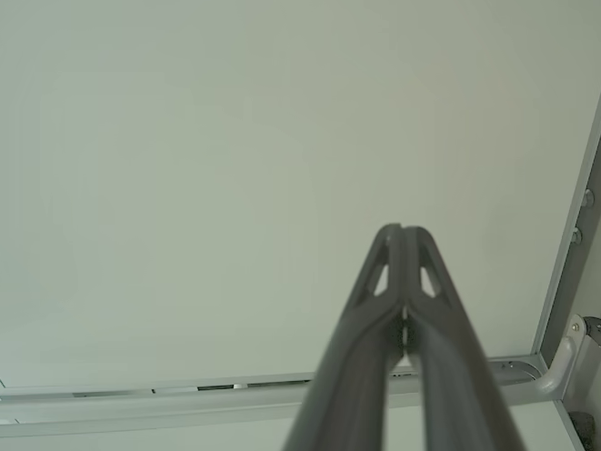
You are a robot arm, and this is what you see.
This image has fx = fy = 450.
camera depth of the spot at [55, 100] (inches) = 28.9
the spot at [537, 102] z-depth (inches) = 26.9
more distant of the spot at [158, 401] / the spot at [29, 33] = spot at [158, 401]
the spot at [547, 303] camera distance (inches) = 36.1
the spot at [29, 45] distance from lens (inches) = 27.2
the spot at [375, 191] observed depth (inches) = 31.1
